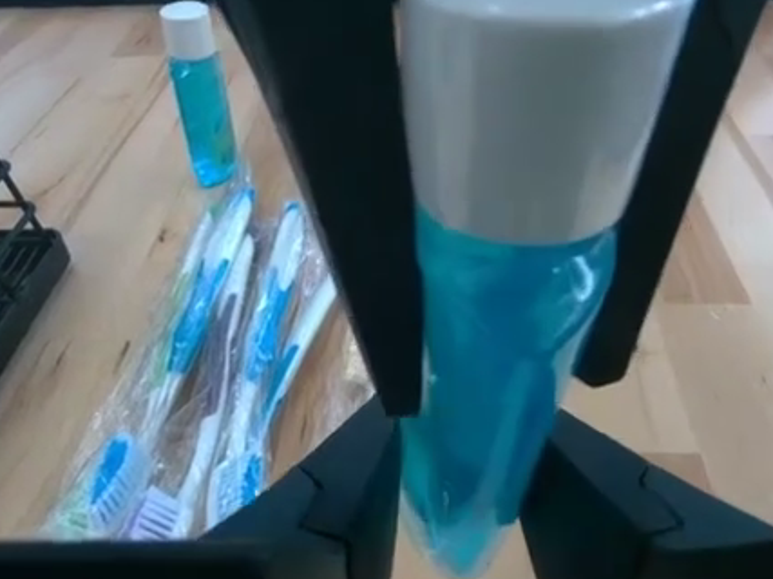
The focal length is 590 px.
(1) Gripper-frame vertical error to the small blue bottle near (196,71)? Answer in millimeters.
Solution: The gripper should go 63 mm up.
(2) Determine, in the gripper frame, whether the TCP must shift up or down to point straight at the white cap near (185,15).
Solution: You'd move up.
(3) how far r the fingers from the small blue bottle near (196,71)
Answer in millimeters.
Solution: I estimate 244 mm.
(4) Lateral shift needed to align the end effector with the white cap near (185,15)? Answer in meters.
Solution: It's 0.112 m to the left.
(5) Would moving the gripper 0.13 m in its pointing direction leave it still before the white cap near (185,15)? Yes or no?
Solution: Yes
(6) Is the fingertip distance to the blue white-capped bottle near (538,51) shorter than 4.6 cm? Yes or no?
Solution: No
